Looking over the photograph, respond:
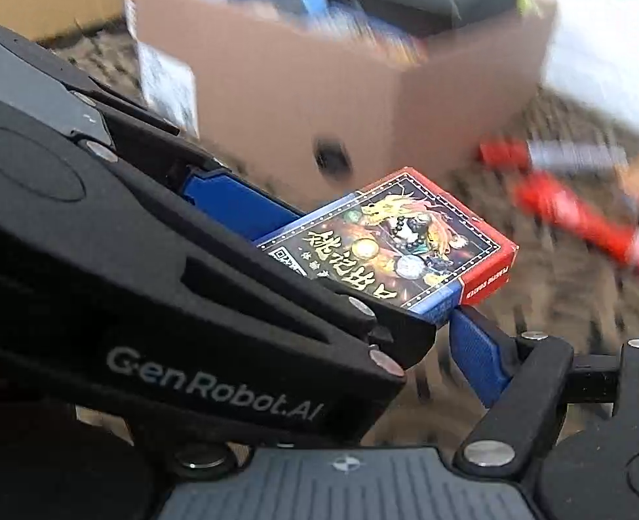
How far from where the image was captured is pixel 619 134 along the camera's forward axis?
1.409 feet

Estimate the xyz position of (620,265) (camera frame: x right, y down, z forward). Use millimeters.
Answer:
(200, 9, 285)

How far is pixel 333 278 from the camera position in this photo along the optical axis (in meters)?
0.145

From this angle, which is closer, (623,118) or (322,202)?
(322,202)

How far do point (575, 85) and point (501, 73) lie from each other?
0.247 metres

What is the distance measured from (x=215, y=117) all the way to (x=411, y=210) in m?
0.226

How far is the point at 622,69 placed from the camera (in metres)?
0.447

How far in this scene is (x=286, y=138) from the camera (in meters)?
0.301

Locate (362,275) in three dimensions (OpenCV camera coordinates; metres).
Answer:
(0.013, 0.005, 0.147)

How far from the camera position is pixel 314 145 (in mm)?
287

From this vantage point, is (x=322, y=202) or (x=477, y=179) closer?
(x=322, y=202)

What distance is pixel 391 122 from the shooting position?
24.1 centimetres

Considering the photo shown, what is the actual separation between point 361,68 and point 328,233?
11.5 centimetres

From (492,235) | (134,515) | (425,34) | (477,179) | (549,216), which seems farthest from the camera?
(477,179)

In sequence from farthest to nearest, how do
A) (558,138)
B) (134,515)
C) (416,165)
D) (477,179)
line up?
(558,138)
(477,179)
(416,165)
(134,515)

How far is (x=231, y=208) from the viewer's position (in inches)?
6.87

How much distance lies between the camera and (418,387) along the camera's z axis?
0.223 m

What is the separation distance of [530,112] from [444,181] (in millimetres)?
183

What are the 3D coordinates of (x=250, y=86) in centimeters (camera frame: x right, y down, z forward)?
(-4.5, -11.0, 29.7)

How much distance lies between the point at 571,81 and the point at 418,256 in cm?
48.6

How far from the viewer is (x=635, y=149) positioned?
1.335 ft

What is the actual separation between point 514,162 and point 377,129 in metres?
0.168

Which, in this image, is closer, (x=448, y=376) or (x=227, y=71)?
(x=448, y=376)
